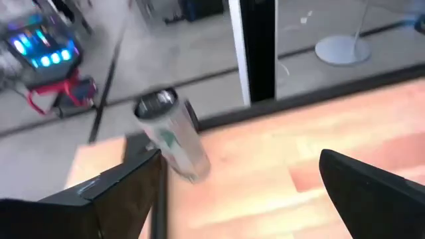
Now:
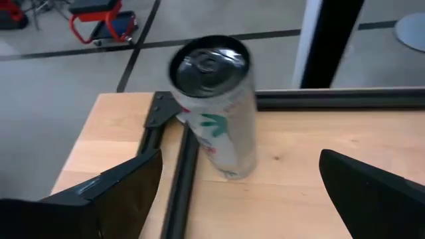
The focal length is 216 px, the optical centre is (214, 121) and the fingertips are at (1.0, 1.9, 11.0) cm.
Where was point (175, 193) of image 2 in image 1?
[155, 199]
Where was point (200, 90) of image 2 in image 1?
[153, 118]
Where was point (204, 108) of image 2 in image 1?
[158, 128]
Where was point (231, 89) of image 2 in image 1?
[167, 112]
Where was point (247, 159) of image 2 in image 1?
[199, 162]
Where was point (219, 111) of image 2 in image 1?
[166, 127]
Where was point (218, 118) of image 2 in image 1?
[167, 132]
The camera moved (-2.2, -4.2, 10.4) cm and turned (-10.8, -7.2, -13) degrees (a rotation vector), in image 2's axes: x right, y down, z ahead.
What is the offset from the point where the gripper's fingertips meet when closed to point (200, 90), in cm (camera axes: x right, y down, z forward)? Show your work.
Match in image 1: (153, 118)
Lens distortion: small
Corrected for the turn = (153, 118) rotated by (10.8, 7.2, 13) degrees = (187, 67)
Disparity in y = 67 − 90 = -23 px
Pixels from centre = 67 − 121 = -54 px
Depth = (focal length × move down − pixels from centre × move ahead) / disparity = (216 × (-4.2) − (-54) × 10.4) / (-23) = (-907.2 − (-561.6)) / (-23) = -345.6 / (-23) = 15.0 cm
Right of the camera = (x − centre x) × depth / focal length = (200 − 214) × 15.0 / 216 = -1.0 cm
Down from the camera = (y − centre y) × depth / focal length = (90 − 121) × 15.0 / 216 = -2.2 cm
Offset = (right, down, depth) − fingertips = (-1.0, -2.2, 15.0) − (1.0, 1.9, 11.0) = (-2.0, -4.1, 4.0) cm
Would the fingertips close on that exact spot? no
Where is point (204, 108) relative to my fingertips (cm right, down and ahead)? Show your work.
Match in image 1: (158, 128)
Lens distortion: small
Corrected for the turn = (158, 128) rotated by (10.8, 7.2, 13) degrees = (190, 78)
Disparity in y = 78 − 108 = -30 px
Pixels from centre = 78 − 121 = -43 px
Depth = (focal length × move down − pixels from centre × move ahead) / disparity = (216 × (-4.2) − (-43) × 10.4) / (-30) = (-907.2 − (-447.2)) / (-30) = -460 / (-30) = 15.3 cm
Right of the camera = (x − centre x) × depth / focal length = (204 − 214) × 15.3 / 216 = -0.7 cm
Down from the camera = (y − centre y) × depth / focal length = (108 − 121) × 15.3 / 216 = -0.9 cm
Offset = (right, down, depth) − fingertips = (-0.7, -0.9, 15.3) − (1.0, 1.9, 11.0) = (-1.7, -2.8, 4.3) cm
Would the fingertips close on that exact spot? no
